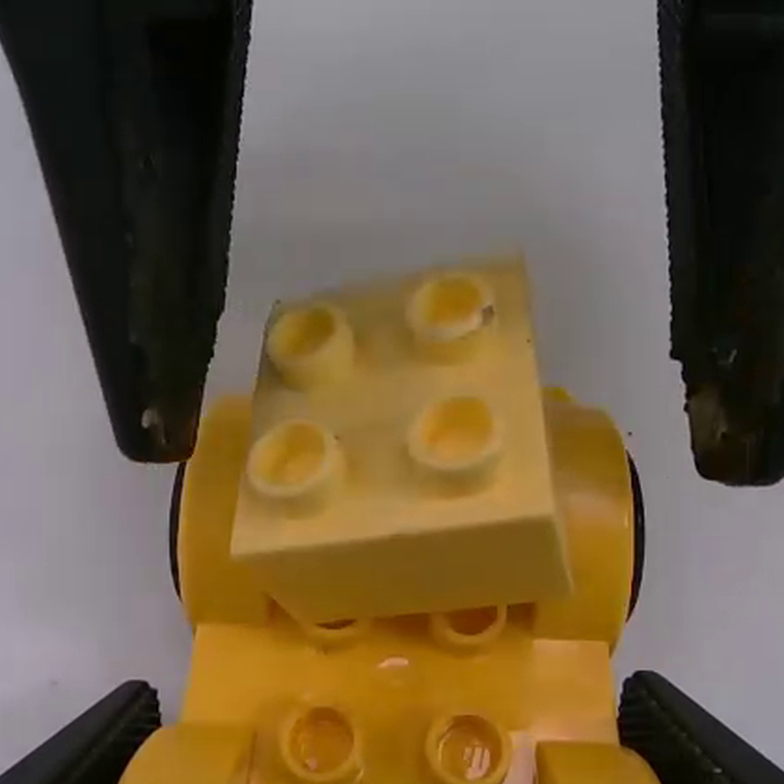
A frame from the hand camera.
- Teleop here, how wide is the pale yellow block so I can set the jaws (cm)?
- Around 3 cm
